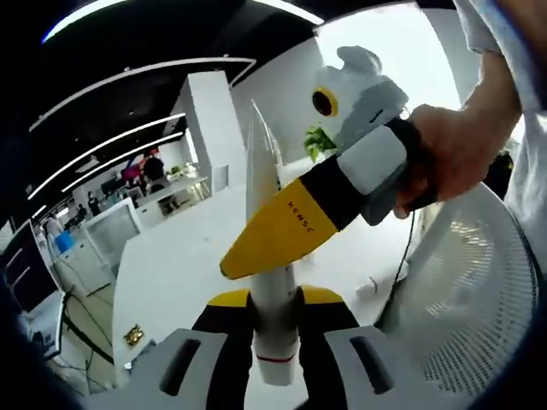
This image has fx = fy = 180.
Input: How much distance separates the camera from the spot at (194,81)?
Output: I'd estimate 2.35 m.
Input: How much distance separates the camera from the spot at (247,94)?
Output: I'd estimate 3.37 m.
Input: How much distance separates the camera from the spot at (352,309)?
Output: I'd estimate 0.25 m.
